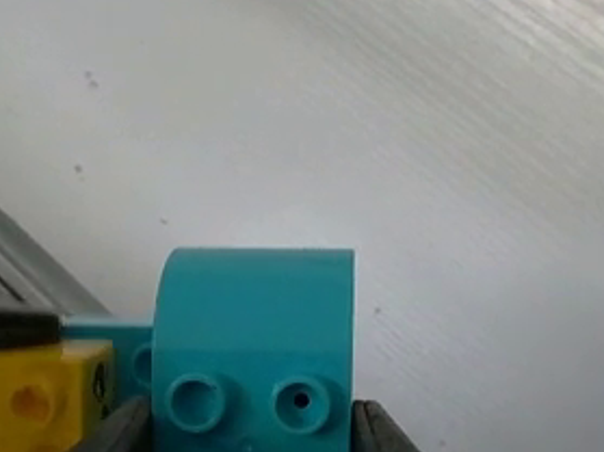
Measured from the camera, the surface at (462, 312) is 31.0 cm away.
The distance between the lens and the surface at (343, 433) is 12.7 cm.
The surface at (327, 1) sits 32.7 cm from the camera.
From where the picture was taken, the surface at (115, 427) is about 12.3 cm away.
